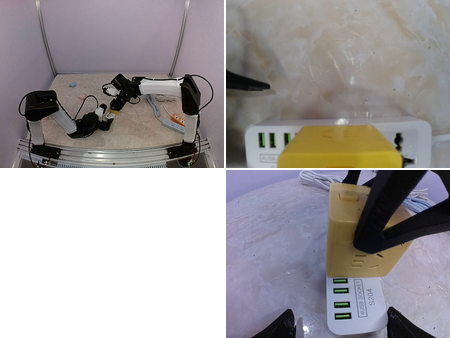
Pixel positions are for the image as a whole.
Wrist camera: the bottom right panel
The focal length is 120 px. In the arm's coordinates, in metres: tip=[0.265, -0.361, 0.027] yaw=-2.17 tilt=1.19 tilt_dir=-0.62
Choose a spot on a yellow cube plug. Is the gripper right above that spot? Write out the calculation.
Yellow cube plug: pixel (341, 240)
Where the gripper would land: (339, 315)
Error right in the image ≈ -0.003 m
Error up in the image ≈ 0.028 m
Image right, in the arm's axes = (cos(yaw), sin(yaw)) = (cos(-2.17), sin(-2.17)) = (-0.564, -0.826)
Image up, in the arm's axes = (-sin(yaw), cos(yaw)) = (0.826, -0.564)
Move = error right × image right + error up × image up = -0.003 × (-0.564, -0.826) + 0.028 × (0.826, -0.564) = (0.025, -0.013) m
Goal = tip + move = (0.265, -0.361) + (0.025, -0.013) = (0.290, -0.374) m
Length of the move = √(0.025² + (-0.013)²) = 0.028 m
Lined up (within 0.02 m)? 0.028 ≥ 0.02, so no
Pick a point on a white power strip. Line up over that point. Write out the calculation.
White power strip: pixel (356, 311)
Where the gripper would land: (339, 315)
Error right in the image ≈ 0.012 m
Error up in the image ≈ 0.001 m
Image right, in the arm's axes = (cos(yaw), sin(yaw)) = (cos(-2.17), sin(-2.17)) = (-0.564, -0.826)
Image up, in the arm's axes = (-sin(yaw), cos(yaw)) = (0.826, -0.564)
Move = error right × image right + error up × image up = 0.012 × (-0.564, -0.826) + 0.001 × (0.826, -0.564) = (-0.006, -0.010) m
Goal = tip + move = (0.265, -0.361) + (-0.006, -0.010) = (0.259, -0.371) m
Length of the move = √((-0.006)² + (-0.010)²) = 0.012 m
Lined up to begin with (within 0.02 m)? 0.012 < 0.02, so yes
